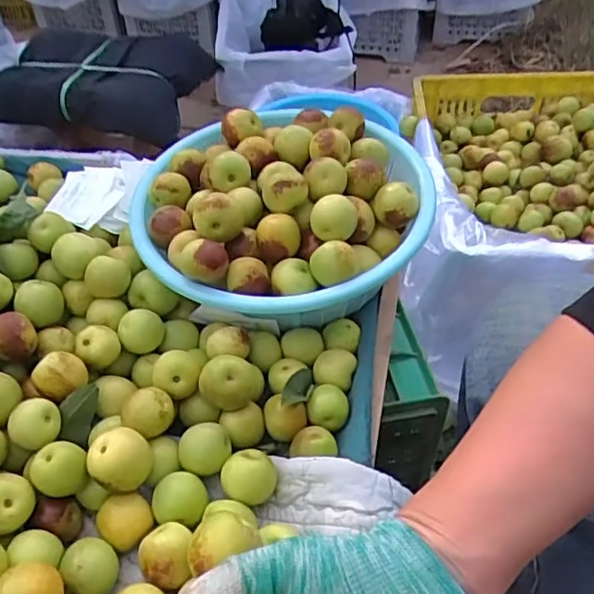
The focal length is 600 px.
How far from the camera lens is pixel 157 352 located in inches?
19.49

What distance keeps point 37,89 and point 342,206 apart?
0.897m

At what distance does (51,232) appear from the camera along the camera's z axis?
1.704 ft

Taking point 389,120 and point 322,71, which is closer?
point 389,120

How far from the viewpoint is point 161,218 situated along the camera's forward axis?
52.0 centimetres

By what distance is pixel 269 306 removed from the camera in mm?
462

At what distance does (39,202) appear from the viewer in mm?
662

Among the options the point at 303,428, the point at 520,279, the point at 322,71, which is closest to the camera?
the point at 303,428

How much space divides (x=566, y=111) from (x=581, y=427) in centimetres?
92.7

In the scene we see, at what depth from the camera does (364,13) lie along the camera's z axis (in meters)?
1.807

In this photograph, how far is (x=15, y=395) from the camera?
434 mm

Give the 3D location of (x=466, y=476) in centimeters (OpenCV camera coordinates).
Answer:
(8.4, 8.9, 29.7)

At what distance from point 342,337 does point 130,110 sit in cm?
79.3

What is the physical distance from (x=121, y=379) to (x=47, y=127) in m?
0.853

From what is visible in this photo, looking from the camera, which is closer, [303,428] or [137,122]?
[303,428]

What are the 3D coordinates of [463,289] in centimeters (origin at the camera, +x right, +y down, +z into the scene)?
(20.9, -1.0, 75.2)

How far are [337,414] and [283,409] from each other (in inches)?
1.68

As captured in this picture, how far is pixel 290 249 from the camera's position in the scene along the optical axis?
490 millimetres

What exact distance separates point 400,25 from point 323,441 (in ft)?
5.554

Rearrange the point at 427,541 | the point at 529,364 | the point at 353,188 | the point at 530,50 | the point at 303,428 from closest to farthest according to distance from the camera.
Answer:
the point at 427,541, the point at 529,364, the point at 303,428, the point at 353,188, the point at 530,50

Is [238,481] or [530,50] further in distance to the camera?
[530,50]

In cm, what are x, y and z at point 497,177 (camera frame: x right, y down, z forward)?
(32.0, -19.1, 95.7)

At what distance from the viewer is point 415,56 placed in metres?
1.824
